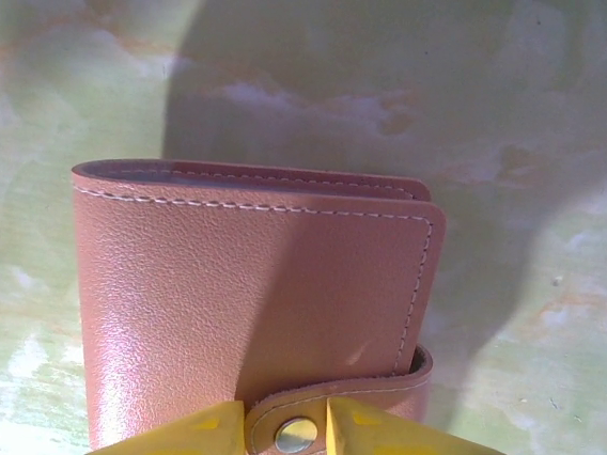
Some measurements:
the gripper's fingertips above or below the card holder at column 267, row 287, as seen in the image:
below
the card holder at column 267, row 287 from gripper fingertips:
3 centimeters
